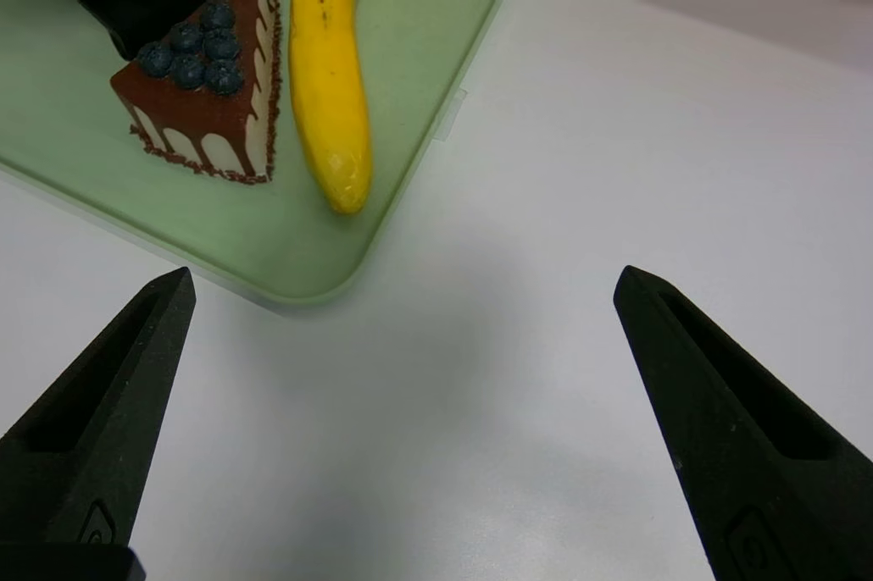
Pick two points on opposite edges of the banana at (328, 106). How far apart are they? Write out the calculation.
True size: about 3.3 cm
Opposite edges: (292, 110), (366, 102)
Size in pixels = sqrt((366 - 292)^2 + (110 - 102)^2) = 74 px
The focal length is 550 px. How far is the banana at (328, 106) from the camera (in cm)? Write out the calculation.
Depth = focal length * true size / size in pixels = 550 * 3.3 / 74 = 24.5 cm
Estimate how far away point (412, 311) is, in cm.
25.3
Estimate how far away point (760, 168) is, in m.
0.258
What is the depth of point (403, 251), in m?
0.260
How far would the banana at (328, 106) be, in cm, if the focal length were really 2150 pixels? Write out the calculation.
Depth = focal length * true size / size in pixels = 2150 * 3.3 / 74 = 95.9 cm
